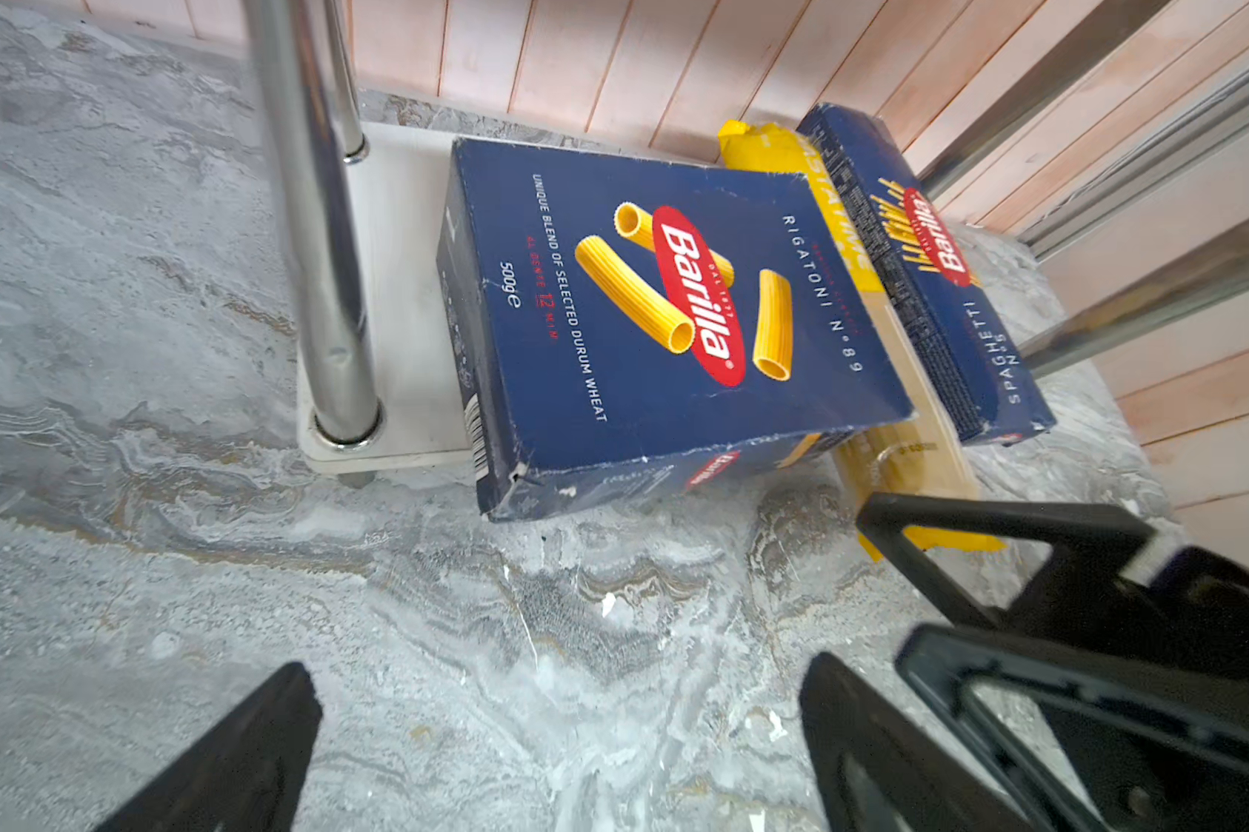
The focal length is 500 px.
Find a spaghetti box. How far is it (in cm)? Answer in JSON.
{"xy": [968, 352], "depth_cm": 31.7}
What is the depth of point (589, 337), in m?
0.189
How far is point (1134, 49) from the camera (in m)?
0.467
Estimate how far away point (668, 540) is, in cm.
31.5
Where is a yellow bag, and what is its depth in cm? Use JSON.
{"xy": [904, 457], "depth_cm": 27.2}
